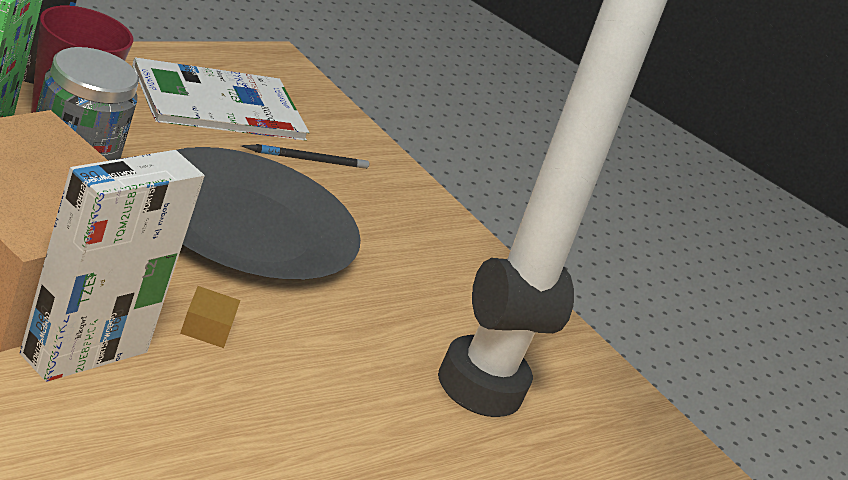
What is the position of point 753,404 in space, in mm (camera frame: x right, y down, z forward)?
(680, 339, 3086)

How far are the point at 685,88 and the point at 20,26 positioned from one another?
3.100 metres

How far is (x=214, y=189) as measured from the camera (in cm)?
145.7

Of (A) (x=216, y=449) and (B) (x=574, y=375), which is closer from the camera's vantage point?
(A) (x=216, y=449)

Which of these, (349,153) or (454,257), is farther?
(349,153)

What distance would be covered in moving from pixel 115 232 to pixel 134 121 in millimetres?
449

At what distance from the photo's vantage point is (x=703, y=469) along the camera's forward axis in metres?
1.356

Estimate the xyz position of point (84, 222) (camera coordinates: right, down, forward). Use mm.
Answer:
(-244, -13, 1073)

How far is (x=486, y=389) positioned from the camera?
1.286 metres

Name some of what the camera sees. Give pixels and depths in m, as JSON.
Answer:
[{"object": "plate", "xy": [267, 217], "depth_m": 1.448}, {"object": "pen", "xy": [308, 155], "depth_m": 1.576}]

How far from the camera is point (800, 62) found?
3.992 meters

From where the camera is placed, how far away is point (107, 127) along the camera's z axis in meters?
1.324

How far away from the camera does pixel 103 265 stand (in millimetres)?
1106

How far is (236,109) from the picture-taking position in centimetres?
159.8

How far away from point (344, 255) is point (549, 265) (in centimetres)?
24.5

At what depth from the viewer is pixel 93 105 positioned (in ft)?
4.292

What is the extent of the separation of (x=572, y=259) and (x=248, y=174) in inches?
75.52
